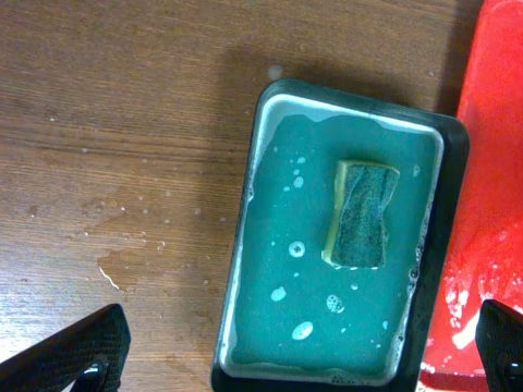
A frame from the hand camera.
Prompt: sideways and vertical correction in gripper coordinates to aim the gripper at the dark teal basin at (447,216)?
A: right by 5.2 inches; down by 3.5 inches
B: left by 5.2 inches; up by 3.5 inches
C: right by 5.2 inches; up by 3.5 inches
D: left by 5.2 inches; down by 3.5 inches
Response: A

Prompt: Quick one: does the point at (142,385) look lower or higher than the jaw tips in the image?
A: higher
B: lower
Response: B

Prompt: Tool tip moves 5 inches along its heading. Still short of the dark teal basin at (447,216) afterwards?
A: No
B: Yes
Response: B

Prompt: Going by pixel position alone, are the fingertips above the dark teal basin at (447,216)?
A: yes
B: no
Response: B

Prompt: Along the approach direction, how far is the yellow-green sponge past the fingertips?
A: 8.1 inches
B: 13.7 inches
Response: A

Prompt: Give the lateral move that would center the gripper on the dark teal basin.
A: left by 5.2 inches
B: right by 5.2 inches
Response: B

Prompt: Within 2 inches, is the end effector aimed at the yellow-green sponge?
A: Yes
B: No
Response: B

